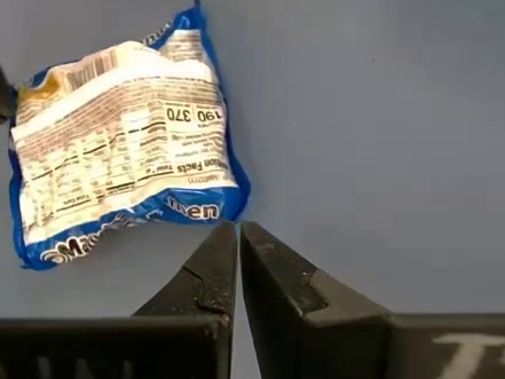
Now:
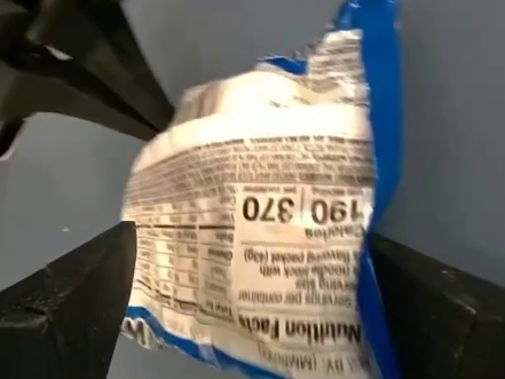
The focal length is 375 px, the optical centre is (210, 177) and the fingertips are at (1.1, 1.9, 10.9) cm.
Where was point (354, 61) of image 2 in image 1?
[196, 46]
